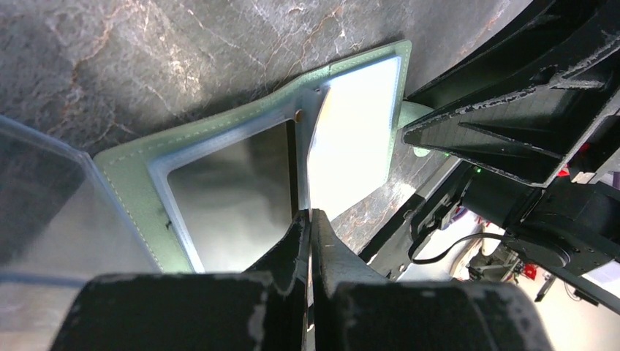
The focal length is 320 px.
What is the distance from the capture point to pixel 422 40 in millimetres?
186

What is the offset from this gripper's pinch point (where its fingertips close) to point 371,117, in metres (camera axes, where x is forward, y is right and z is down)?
(0.038, 0.035, -0.054)

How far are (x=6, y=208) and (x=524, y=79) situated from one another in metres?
0.192

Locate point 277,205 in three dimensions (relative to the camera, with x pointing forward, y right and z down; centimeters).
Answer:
(17.2, -2.1, 1.6)

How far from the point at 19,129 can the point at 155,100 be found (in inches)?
1.36

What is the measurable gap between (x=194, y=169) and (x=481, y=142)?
0.148 metres

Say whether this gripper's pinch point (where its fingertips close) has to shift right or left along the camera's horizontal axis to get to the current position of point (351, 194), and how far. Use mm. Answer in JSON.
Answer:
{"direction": "right", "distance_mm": 27}

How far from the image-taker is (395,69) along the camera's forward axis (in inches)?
7.10

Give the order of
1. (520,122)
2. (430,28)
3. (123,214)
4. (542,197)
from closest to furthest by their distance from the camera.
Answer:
(123,214) < (520,122) < (430,28) < (542,197)

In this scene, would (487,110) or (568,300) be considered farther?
(568,300)

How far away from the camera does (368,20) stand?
0.148m

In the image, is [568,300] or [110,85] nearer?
[110,85]

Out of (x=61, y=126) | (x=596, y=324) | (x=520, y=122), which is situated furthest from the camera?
(x=596, y=324)

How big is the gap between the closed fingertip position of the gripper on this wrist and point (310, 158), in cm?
3.4

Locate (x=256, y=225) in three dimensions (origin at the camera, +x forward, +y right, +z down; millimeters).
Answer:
(168, -31, 26)

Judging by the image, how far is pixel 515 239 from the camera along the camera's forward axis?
12.42 inches

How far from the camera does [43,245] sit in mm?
100

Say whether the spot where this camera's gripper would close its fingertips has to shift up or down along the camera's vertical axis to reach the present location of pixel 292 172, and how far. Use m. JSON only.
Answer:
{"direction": "up", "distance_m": 0.020}

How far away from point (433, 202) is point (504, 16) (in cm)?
18.1

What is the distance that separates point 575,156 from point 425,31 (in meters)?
0.104

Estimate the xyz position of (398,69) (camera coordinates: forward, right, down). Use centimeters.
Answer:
(18.2, 4.8, -6.2)

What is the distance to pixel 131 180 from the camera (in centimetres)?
10.9

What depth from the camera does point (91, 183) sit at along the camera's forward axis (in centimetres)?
10.1

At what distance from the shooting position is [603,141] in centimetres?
15.2

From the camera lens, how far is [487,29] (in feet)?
0.774

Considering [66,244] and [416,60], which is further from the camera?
[416,60]

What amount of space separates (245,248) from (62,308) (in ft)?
0.261
